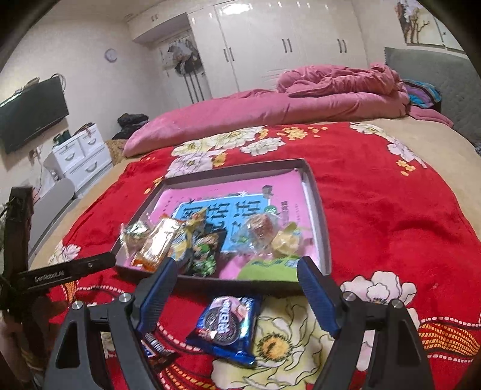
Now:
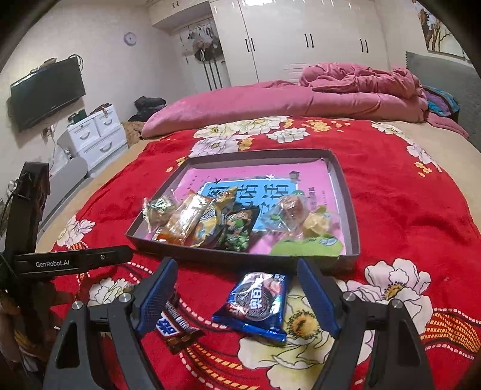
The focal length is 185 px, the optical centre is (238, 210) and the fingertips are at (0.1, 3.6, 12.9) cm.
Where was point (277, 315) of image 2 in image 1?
[244, 339]
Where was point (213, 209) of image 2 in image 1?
[184, 233]
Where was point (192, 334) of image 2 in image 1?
[169, 356]
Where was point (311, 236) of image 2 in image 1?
[279, 256]
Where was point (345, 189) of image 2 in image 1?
[318, 201]
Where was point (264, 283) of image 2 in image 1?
[231, 308]
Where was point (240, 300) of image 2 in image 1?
[208, 325]
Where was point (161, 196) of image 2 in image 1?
[137, 220]
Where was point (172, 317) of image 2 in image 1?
[148, 341]
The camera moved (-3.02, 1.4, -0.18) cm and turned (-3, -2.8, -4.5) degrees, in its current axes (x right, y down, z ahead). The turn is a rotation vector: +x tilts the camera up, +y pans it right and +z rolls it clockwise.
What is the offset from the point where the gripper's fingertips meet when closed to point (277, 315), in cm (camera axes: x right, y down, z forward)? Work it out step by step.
Same point in image 1: (244, 339)
Lens distortion: too large to triangulate
Depth ≈ 13.6 cm
Right of the camera ≈ 3.3 cm
Down from the camera ≈ 8.9 cm
Offset = (right, down, depth) − fingertips = (3.3, 8.9, 13.6) − (0.1, 3.6, 12.9) = (3.2, 5.3, 0.7) cm
Between the fingers? no
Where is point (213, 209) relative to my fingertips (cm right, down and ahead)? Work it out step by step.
Same point in image 1: (184, 233)
Lens distortion: too large to triangulate
Depth ≈ 24.4 cm
Right of the camera = (x − centre x) × depth ÷ focal length = (213 − 238) × 24.4 ÷ 185 = -3.3 cm
Down from the camera = (y − centre y) × depth ÷ focal length = (209 − 210) × 24.4 ÷ 185 = -0.1 cm
Offset = (right, down, depth) − fingertips = (-3.3, -0.1, 24.4) − (0.1, 3.6, 12.9) = (-3.4, -3.7, 11.5) cm
Between the fingers? no
